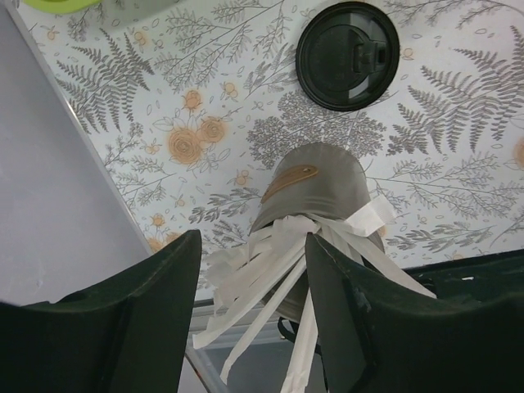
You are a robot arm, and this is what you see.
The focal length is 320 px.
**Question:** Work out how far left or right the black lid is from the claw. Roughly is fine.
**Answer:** 86 mm to the right

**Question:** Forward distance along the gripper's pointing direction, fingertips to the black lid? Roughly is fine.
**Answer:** 214 mm

